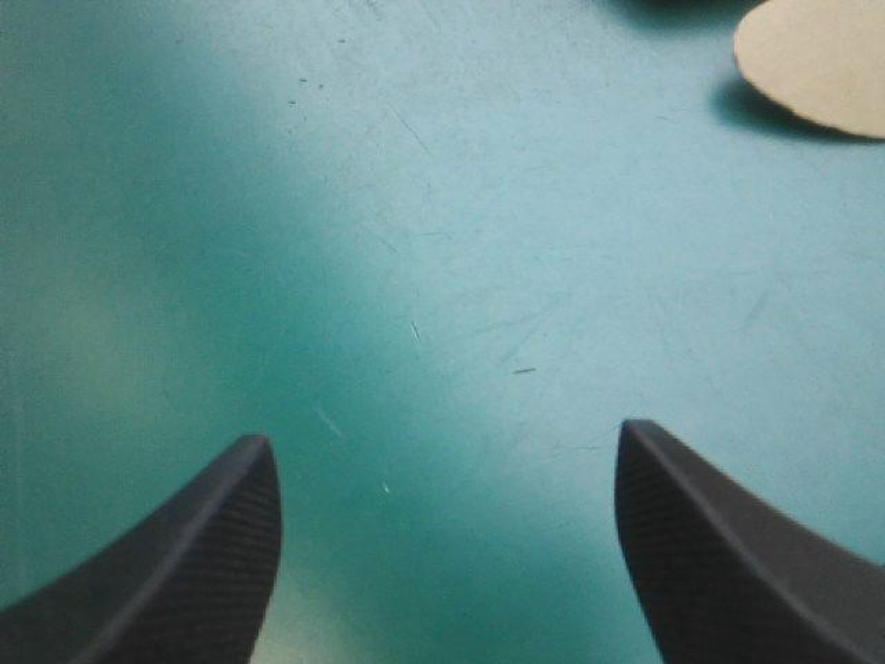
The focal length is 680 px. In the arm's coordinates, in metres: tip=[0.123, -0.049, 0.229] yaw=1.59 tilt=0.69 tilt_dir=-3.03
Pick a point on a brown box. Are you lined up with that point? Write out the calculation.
Brown box: at (816, 62)
Going straight down, the gripper lands at: (478, 506)
Offset right in the image ≈ 0.162 m
Offset up in the image ≈ 0.187 m
Image right, in the arm's axes = (cos(yaw), sin(yaw)) = (cos(1.59), sin(1.59)) = (-0.019, 1.000)
Image up, in the arm's axes = (-sin(yaw), cos(yaw)) = (-1.000, -0.019)
Move = offset right × image right + offset up × image up = 0.162 × (-0.019, 1.000) + 0.187 × (-1.000, -0.019) = (-0.190, 0.158) m
Target = tip + move = (0.123, -0.049) + (-0.190, 0.158) = (-0.067, 0.109) m
Length of the move = √((-0.190)² + 0.158²) = 0.247 m
Lined up (within 0.02 m)? 0.247 ≥ 0.02, so no
